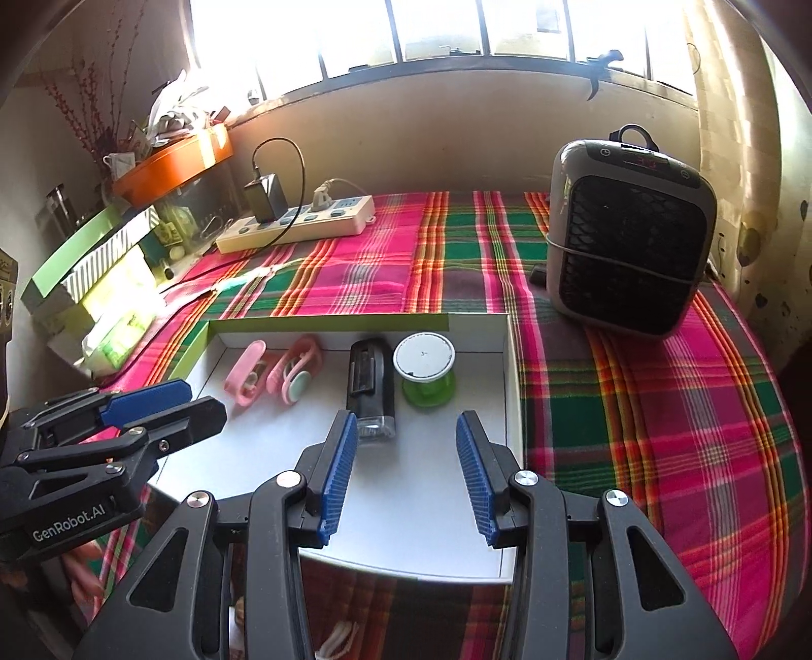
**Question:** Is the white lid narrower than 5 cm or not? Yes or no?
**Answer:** yes

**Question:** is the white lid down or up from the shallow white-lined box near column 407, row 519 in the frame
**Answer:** up

